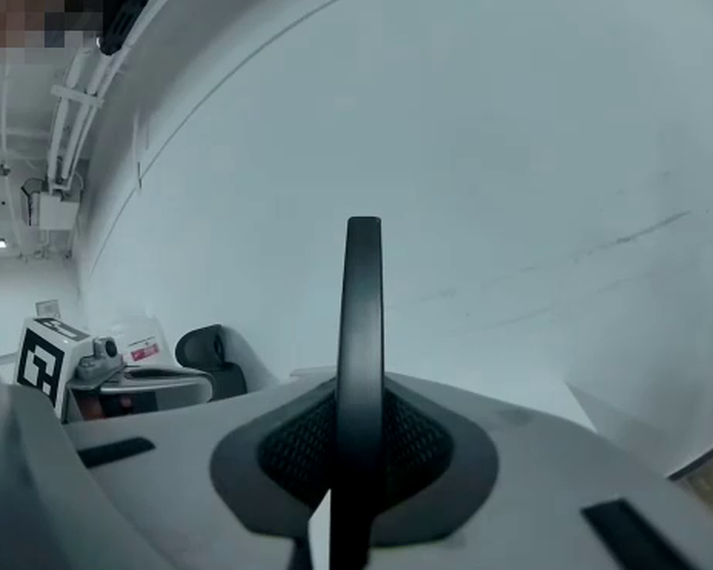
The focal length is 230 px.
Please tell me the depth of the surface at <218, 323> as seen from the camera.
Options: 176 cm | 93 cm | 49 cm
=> 93 cm
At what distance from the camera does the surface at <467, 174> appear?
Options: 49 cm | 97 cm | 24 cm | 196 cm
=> 49 cm
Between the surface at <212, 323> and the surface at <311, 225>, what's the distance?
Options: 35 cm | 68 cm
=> 68 cm
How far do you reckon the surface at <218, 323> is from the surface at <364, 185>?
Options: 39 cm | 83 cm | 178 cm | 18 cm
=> 83 cm
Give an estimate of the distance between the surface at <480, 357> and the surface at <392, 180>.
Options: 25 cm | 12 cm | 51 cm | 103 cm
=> 51 cm
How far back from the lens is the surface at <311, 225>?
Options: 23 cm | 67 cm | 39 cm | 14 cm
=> 67 cm
